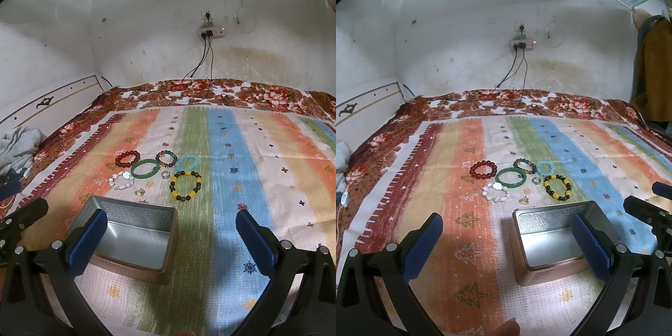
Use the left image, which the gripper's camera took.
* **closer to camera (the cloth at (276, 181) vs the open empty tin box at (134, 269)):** the open empty tin box
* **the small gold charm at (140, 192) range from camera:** 33.5 centimeters
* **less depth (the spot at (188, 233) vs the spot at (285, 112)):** the spot at (188, 233)
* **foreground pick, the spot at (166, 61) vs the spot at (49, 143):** the spot at (49, 143)
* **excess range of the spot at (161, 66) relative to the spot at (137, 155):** 58.3 centimeters
